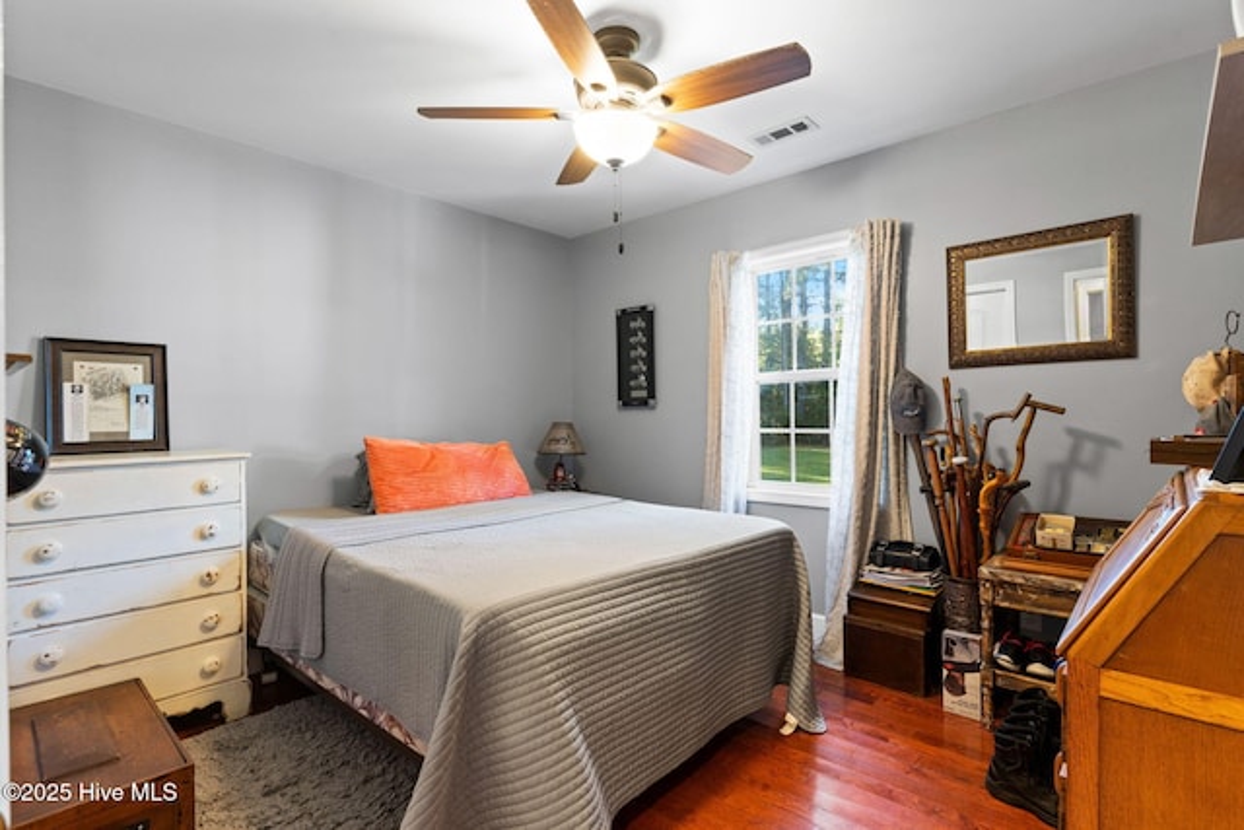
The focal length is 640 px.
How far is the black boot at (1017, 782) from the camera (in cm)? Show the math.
Opposite edges: (1002, 726), (1057, 826)
Real size ≈ 36.3 cm
Size in pixels = √((1057 - 1002)² + (826 - 726)²) = 114 px
Distance = focal length × real size / size in pixels = 640 × 36.3 / 114 = 203.8 cm
